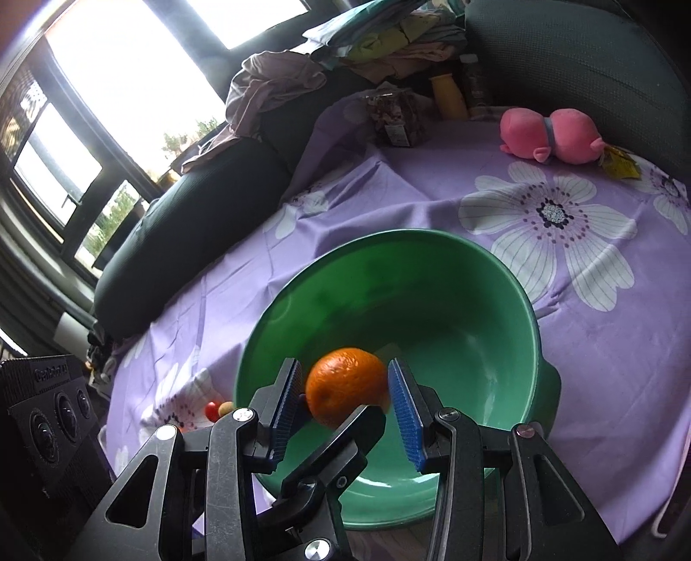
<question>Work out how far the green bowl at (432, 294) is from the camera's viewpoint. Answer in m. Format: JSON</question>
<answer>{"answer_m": 0.219}</answer>
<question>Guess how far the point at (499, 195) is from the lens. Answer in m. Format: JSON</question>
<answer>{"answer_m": 0.264}</answer>
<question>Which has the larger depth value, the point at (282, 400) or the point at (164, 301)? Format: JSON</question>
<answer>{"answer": "point at (164, 301)"}</answer>
